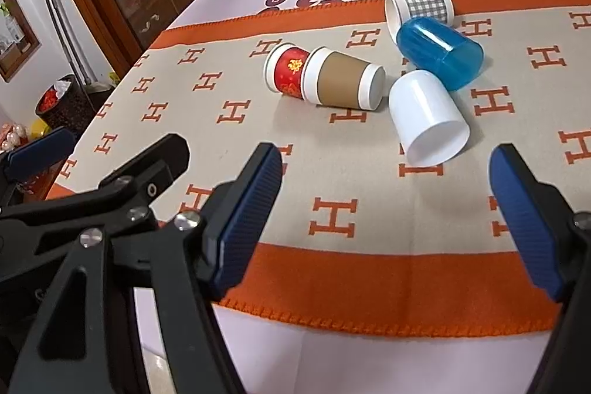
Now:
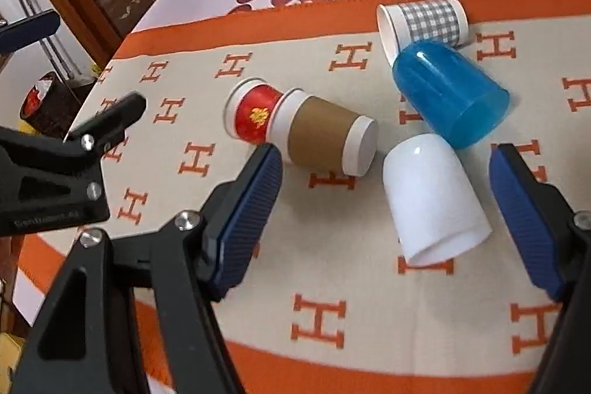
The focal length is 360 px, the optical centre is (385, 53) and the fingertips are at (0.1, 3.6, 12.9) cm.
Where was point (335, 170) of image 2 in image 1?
[352, 106]
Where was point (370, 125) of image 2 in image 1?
[378, 70]
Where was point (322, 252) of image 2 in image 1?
[338, 166]
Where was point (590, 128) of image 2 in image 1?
[549, 79]
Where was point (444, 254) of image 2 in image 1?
[435, 159]
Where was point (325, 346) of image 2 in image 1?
[338, 236]
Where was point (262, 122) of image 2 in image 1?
[297, 69]
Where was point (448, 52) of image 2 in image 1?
[439, 25]
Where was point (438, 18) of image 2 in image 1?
[431, 4]
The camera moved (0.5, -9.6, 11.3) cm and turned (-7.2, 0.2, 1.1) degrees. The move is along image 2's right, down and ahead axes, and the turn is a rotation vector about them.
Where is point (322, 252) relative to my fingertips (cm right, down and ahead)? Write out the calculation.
Match in image 1: (338, 166)
Lens distortion: too large to triangulate
Estimated depth ≈ 26.9 cm
Right of the camera ≈ -5.4 cm
Down from the camera ≈ 17.0 cm
From the fingertips = (right, down, depth) - fingertips = (-5.4, 17.0, 26.9) - (0.1, 3.6, 12.9) = (-5.5, 13.4, 14.0) cm
Would closing now pinch that exact spot? no
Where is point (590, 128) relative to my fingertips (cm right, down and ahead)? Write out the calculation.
Match in image 1: (549, 79)
Lens distortion: too large to triangulate
Estimated depth ≈ 29.8 cm
Right of the camera ≈ 19.5 cm
Down from the camera ≈ 7.1 cm
From the fingertips = (right, down, depth) - fingertips = (19.5, 7.1, 29.8) - (0.1, 3.6, 12.9) = (19.4, 3.5, 16.9) cm
Would closing now pinch that exact spot? no
